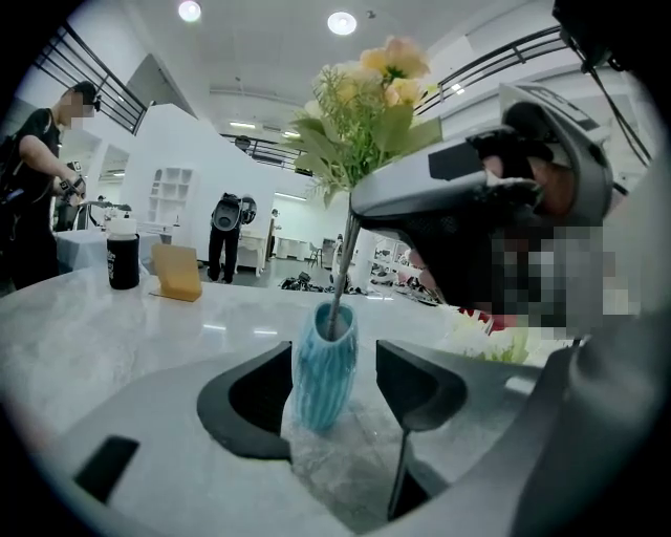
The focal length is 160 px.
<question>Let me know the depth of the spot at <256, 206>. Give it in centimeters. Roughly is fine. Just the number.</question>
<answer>298</answer>
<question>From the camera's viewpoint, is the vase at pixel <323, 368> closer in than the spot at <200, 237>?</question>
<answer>yep</answer>
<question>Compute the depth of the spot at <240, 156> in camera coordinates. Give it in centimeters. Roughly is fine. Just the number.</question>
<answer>265</answer>
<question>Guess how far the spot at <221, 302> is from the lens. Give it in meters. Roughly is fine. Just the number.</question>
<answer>0.31</answer>
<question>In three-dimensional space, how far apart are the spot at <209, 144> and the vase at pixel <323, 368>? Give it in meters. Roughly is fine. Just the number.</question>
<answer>4.22</answer>
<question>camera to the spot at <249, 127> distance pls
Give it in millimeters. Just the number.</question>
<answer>5297</answer>
